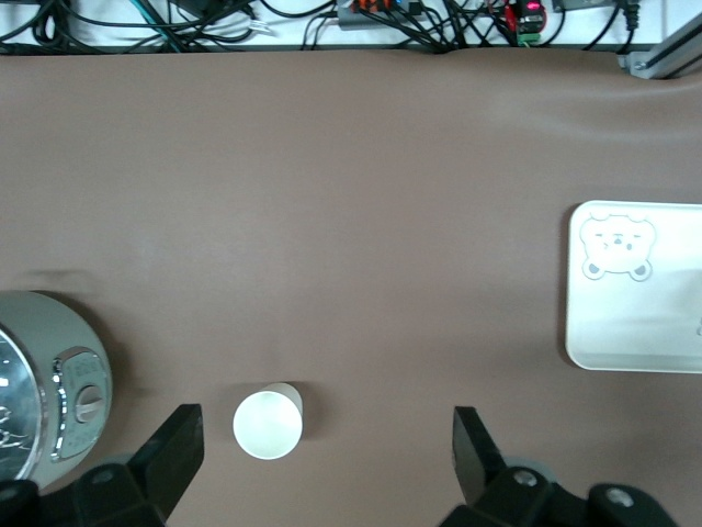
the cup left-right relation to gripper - Left.
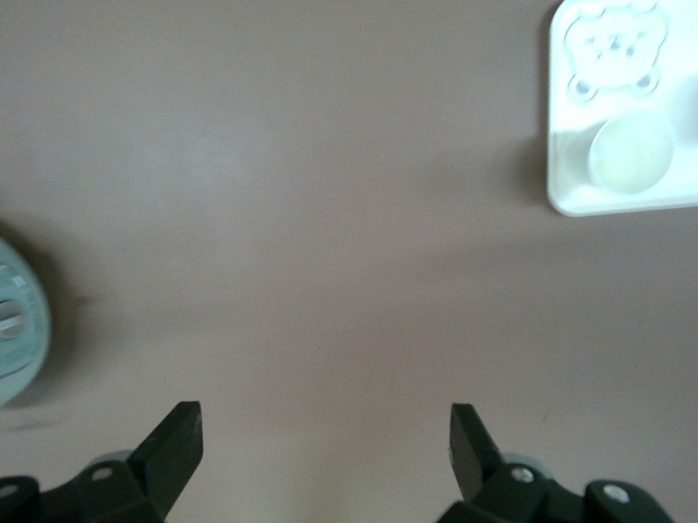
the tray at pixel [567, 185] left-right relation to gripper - Right.
